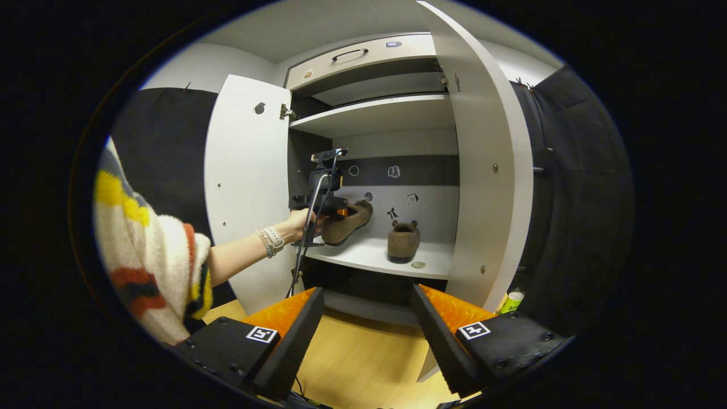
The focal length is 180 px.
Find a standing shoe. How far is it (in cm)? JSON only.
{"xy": [403, 241], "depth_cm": 46.4}
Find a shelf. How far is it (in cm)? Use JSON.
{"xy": [369, 258], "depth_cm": 47.6}
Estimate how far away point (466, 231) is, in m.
0.25
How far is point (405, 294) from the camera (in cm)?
55.5
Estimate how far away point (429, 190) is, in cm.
61.1
